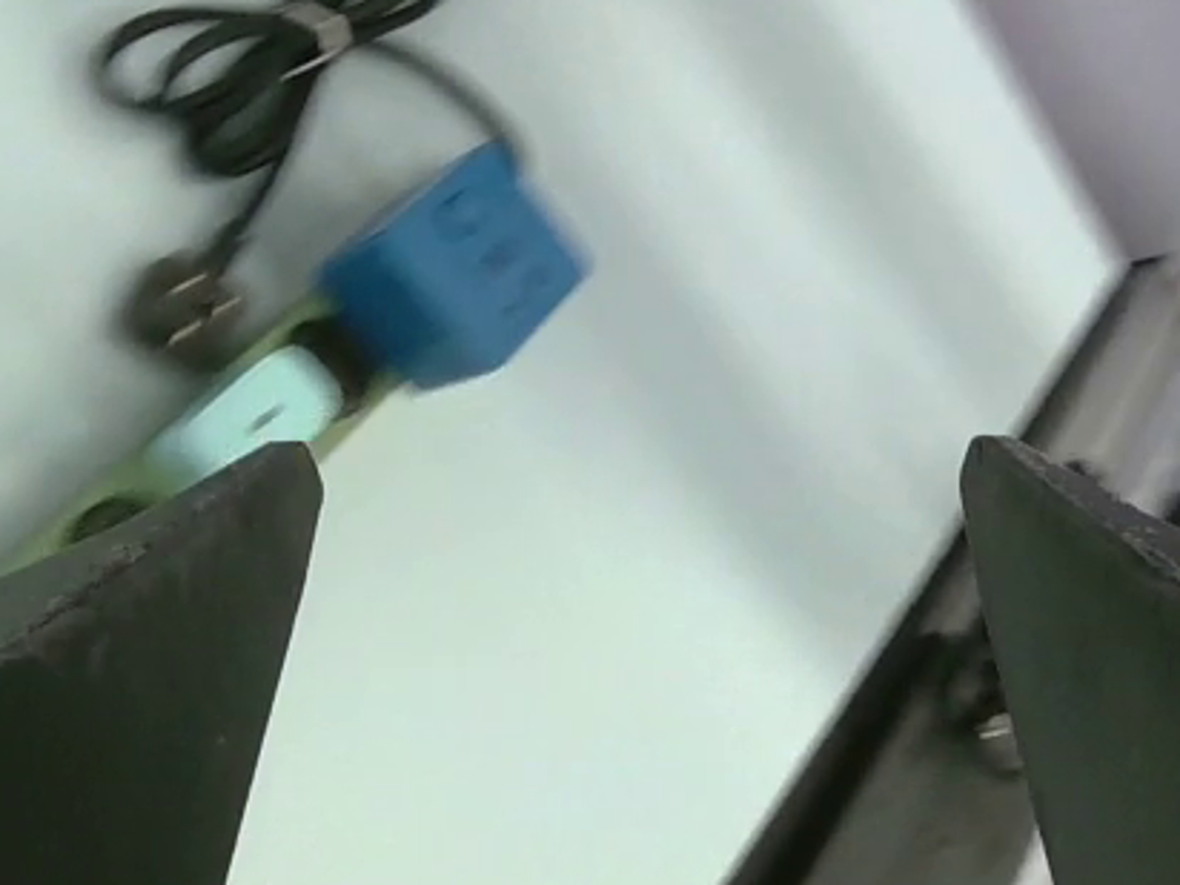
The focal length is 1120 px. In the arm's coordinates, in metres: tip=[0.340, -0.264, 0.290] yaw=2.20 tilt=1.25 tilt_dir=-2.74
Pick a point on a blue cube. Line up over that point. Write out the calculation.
Blue cube: at (453, 273)
Spot straight below the gripper: (169, 596)
Offset right in the image: about 0.059 m
Offset up in the image: about 0.099 m
Image right, in the arm's axes = (cos(yaw), sin(yaw)) = (cos(2.20), sin(2.20)) = (-0.589, 0.808)
Image up, in the arm's axes = (-sin(yaw), cos(yaw)) = (-0.808, -0.589)
Move = offset right * image right + offset up * image up = 0.059 * (-0.589, 0.808) + 0.099 * (-0.808, -0.589) = (-0.115, -0.011) m
Goal = tip + move = (0.340, -0.264) + (-0.115, -0.011) = (0.225, -0.275) m
Length of the move = sqrt((-0.115)^2 + (-0.011)^2) = 0.116 m
Lined up before moving (within 0.02 m)? 0.116 >= 0.02, so no
